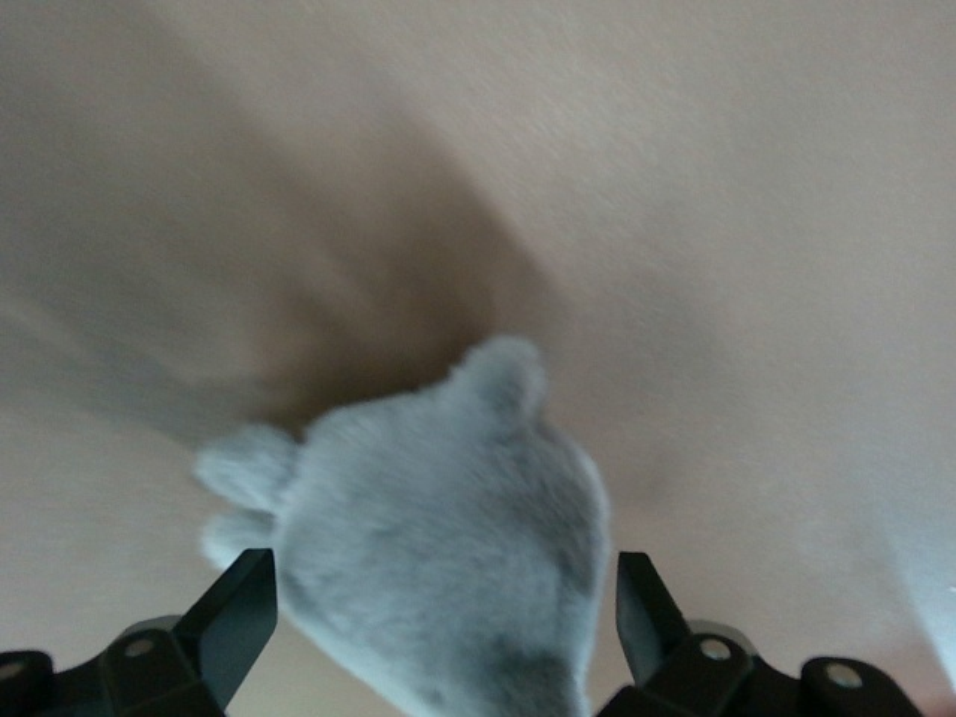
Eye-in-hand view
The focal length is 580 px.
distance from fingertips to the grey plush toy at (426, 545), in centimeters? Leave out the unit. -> 3.7
